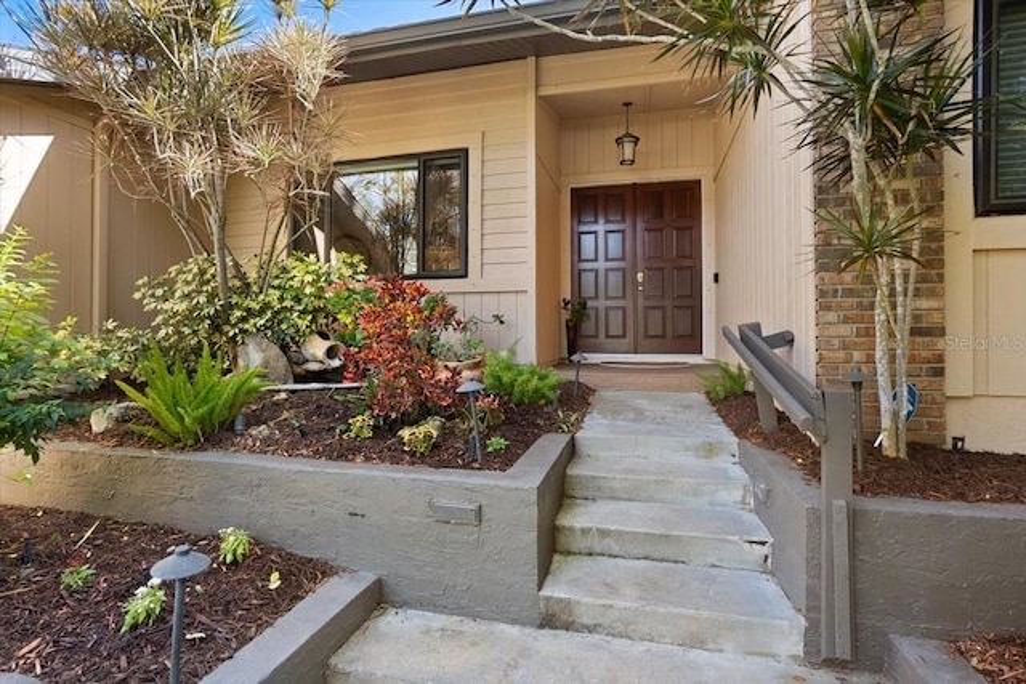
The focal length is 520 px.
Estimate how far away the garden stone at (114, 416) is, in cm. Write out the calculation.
Edge pixels: (90, 428), (138, 405)
Real size ≈ 32.3 cm
Apparent size = √((138 − 90)² + (428 − 405)²) = 53 px
Depth = focal length × real size ÷ apparent size = 520 × 32.3 ÷ 53 = 316.9 cm
